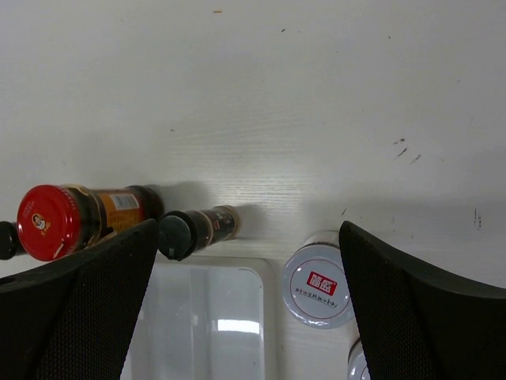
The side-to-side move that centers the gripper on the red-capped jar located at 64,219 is 15.5 centimeters left.
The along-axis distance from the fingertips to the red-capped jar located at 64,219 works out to 6.0 centimeters.
